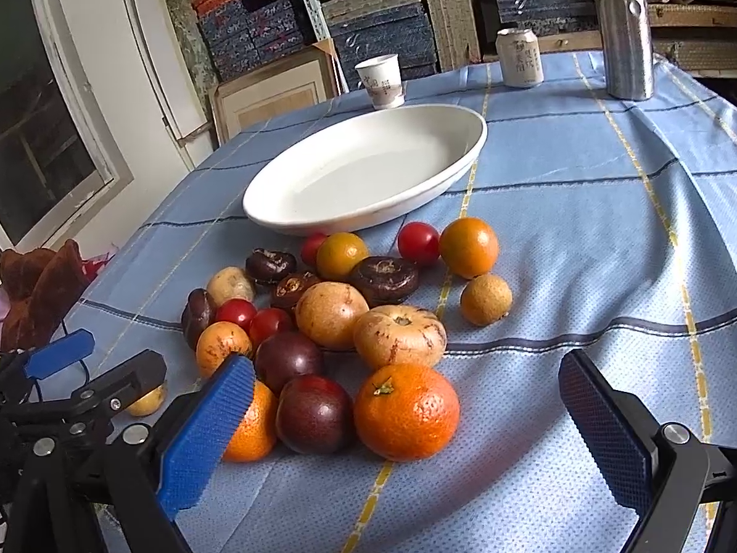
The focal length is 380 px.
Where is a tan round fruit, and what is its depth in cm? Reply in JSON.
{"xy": [390, 334], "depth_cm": 17.7}
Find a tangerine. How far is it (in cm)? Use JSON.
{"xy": [407, 410], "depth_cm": 14.1}
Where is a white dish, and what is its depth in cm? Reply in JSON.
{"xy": [366, 170], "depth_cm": 40.8}
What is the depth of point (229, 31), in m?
1.41
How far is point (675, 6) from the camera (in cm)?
85.4
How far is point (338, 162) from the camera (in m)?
0.45
